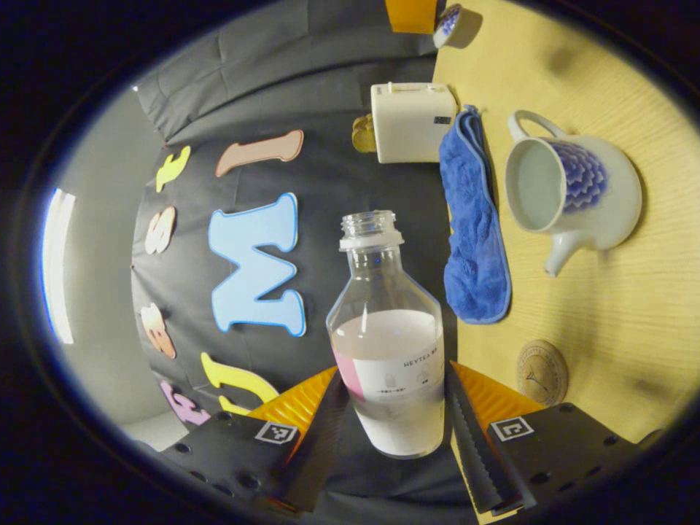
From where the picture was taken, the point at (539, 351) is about 182 mm away.
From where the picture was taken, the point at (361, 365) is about 95 mm away.
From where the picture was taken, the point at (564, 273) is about 151 mm away.
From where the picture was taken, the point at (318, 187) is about 614 mm away.
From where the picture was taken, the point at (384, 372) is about 91 mm away.
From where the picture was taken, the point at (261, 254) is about 630 mm away.
